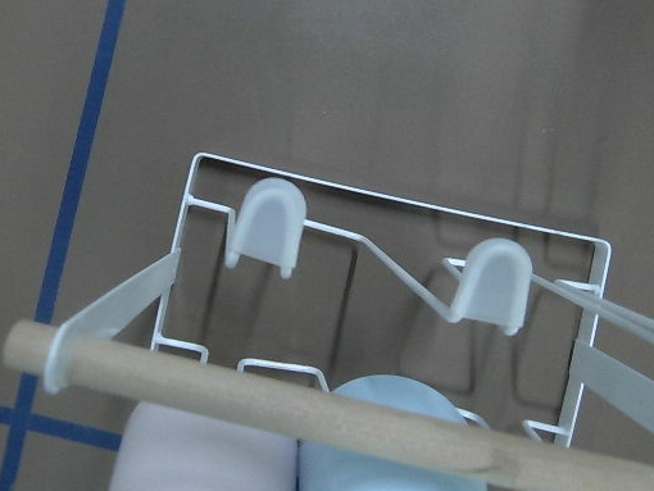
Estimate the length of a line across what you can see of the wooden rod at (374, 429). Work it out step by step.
Real size: about 1.3 cm
Endpoints: (369, 454), (380, 407)
Apparent size = sqrt((380 - 369)^2 + (454 - 407)^2) = 48 px
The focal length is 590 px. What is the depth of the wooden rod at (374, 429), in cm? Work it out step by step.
Distance = focal length * real size / apparent size = 590 * 1.3 / 48 = 16.0 cm
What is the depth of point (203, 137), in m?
0.334
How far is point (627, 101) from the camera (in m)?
0.327
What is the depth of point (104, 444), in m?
0.334
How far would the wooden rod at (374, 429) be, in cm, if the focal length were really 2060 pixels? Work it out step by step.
Distance = focal length * real size / apparent size = 2060 * 1.3 / 48 = 55.8 cm
